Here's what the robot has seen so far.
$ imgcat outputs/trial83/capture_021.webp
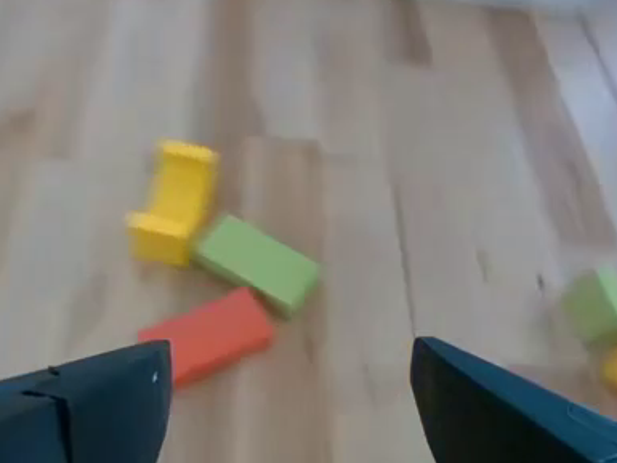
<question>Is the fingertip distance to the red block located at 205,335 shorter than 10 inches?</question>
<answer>yes</answer>
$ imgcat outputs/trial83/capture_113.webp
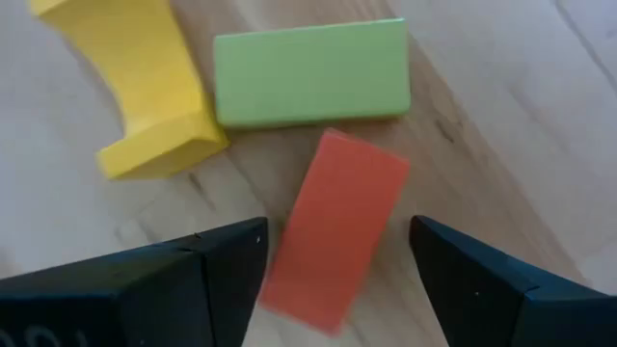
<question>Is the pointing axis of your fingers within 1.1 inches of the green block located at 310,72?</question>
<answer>no</answer>
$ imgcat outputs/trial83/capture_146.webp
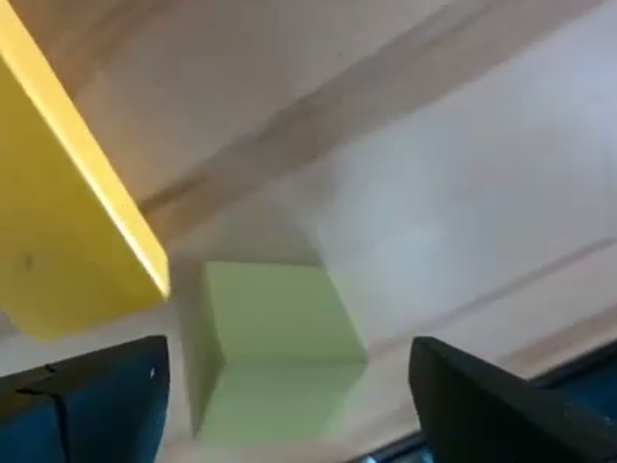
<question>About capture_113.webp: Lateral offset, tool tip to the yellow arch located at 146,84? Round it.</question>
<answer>2 inches to the left</answer>
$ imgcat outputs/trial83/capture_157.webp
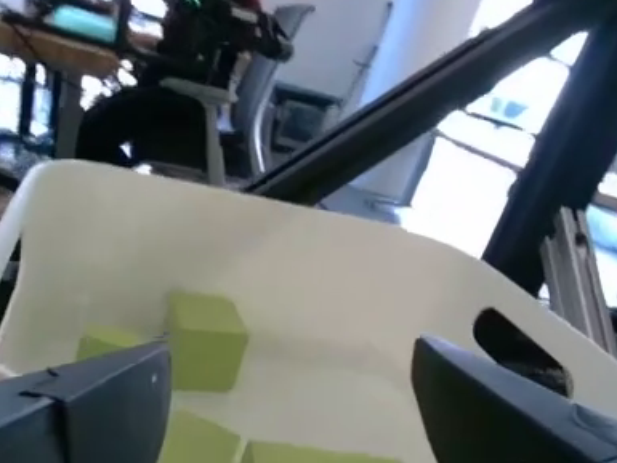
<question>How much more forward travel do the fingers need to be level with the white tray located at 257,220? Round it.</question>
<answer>5 inches</answer>
